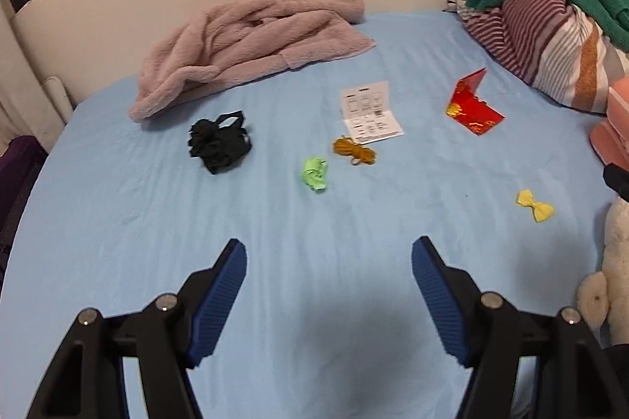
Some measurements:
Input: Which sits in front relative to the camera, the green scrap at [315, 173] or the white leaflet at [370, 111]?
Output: the green scrap
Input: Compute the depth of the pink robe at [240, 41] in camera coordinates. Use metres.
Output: 0.629 metres
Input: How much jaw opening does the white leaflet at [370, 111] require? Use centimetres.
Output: 8.9 centimetres
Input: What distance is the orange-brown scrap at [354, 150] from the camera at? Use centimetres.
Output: 45.7 centimetres
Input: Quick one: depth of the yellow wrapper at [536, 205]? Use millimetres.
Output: 361 millimetres
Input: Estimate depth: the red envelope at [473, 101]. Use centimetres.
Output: 51.8 centimetres
